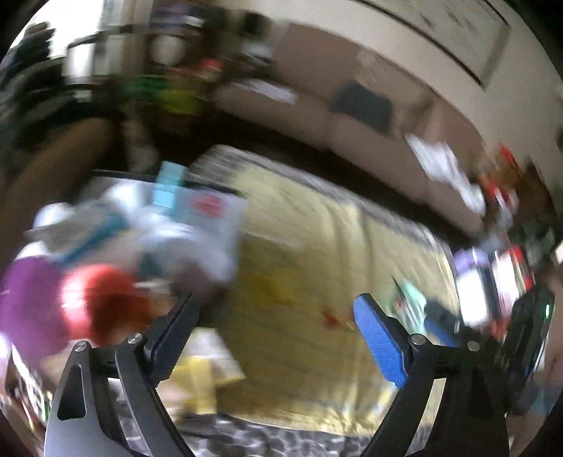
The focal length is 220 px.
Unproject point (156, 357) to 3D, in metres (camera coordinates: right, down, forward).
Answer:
(-0.046, 0.047, 0.063)

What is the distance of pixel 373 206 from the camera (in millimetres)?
620

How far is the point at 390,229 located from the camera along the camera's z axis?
575 millimetres

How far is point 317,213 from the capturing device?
517 millimetres

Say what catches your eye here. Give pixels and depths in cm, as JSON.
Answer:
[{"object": "dark cushion", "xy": [362, 102], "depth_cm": 108.8}, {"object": "yellow striped cloth", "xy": [316, 246], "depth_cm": 45.5}]

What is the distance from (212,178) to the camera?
49.3 cm

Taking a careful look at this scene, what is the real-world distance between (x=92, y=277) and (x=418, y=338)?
0.24 meters

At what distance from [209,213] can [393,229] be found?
533mm

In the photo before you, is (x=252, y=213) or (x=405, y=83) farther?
(x=405, y=83)

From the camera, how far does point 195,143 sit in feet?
4.01

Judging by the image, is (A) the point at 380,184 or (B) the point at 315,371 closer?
(B) the point at 315,371

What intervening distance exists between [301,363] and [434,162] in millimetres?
1383

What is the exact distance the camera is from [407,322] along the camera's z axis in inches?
15.36

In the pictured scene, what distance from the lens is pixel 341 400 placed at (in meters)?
0.27

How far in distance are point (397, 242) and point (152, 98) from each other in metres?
1.54

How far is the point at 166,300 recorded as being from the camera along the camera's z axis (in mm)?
202

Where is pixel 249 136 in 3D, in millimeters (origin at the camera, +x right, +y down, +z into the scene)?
(-147, -519, 1073)

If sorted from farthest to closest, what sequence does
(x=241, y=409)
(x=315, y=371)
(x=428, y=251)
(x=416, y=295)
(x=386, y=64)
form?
(x=386, y=64) → (x=428, y=251) → (x=416, y=295) → (x=315, y=371) → (x=241, y=409)
